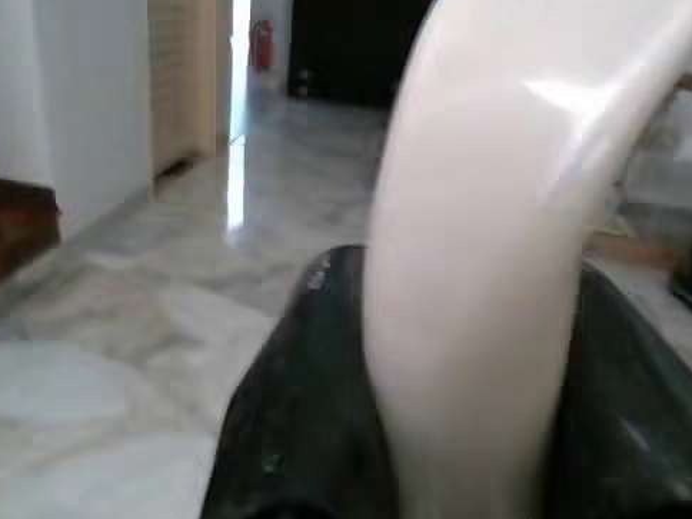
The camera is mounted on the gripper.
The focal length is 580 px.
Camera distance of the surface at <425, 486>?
6.2 cm

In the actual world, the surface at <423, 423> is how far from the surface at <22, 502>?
110.5 cm

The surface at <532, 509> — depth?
6.3 cm

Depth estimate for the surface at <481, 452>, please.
5.9 cm

